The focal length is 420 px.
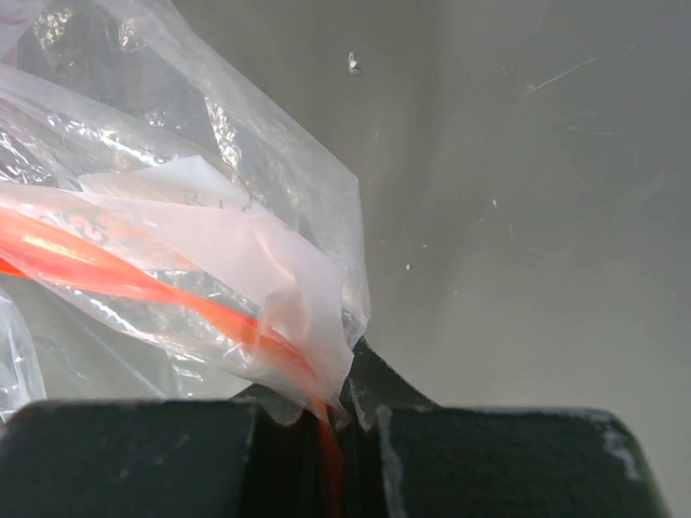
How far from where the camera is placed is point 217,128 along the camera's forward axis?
0.623 feet

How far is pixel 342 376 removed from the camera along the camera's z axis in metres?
0.094

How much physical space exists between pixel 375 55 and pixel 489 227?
0.081 m

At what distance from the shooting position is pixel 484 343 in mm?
200

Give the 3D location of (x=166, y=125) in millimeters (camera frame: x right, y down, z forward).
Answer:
(-84, -64, 198)

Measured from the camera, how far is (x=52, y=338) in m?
0.273

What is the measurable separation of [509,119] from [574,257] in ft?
0.203

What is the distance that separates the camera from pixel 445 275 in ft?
0.624

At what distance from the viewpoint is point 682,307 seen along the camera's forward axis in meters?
0.166

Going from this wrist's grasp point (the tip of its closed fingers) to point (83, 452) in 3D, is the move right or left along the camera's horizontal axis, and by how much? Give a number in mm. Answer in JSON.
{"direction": "left", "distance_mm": 16}

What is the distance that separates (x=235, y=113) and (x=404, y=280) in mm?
106

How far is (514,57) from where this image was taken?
0.145m

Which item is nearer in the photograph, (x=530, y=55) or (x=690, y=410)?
(x=530, y=55)

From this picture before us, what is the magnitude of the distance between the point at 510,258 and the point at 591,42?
0.082m

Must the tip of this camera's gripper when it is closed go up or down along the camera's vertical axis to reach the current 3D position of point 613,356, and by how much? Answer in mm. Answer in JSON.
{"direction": "down", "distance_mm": 21}

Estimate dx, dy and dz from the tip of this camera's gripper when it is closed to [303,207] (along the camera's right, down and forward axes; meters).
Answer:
(-0.015, -0.045, 0.045)

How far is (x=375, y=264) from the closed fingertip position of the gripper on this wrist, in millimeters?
56

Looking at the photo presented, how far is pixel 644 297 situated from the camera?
168 millimetres

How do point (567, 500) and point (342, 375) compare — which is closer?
point (567, 500)

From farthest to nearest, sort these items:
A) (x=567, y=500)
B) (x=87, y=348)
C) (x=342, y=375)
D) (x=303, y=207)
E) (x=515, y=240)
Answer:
(x=87, y=348), (x=303, y=207), (x=515, y=240), (x=342, y=375), (x=567, y=500)

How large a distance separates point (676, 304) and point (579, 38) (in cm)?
11.0

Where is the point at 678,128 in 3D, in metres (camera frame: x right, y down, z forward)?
(0.112, -0.045, 0.140)

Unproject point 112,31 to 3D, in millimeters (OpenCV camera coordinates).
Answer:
(-103, -102, 185)

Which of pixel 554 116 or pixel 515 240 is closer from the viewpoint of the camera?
pixel 554 116

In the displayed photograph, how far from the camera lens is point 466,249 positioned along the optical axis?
0.596 ft

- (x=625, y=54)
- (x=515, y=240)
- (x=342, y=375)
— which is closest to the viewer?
(x=342, y=375)
